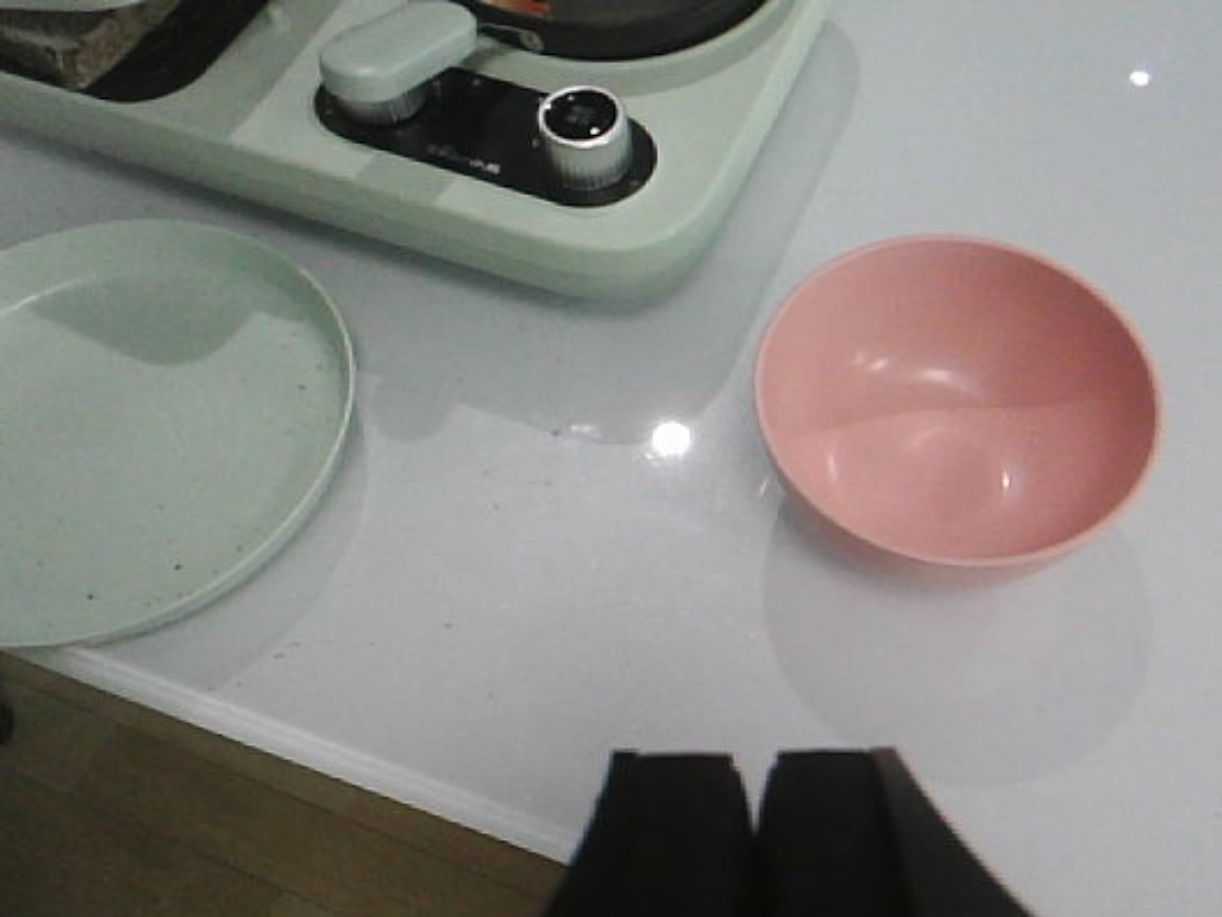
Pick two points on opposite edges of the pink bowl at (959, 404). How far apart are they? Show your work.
Actual size ≈ 13.2 cm
Edges: (764, 337), (1148, 465)
Size in the image = √((1148 − 764)² + (465 − 337)²) = 405 px
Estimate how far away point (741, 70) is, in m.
0.453
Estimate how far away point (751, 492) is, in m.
0.428
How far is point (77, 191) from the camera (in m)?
0.496
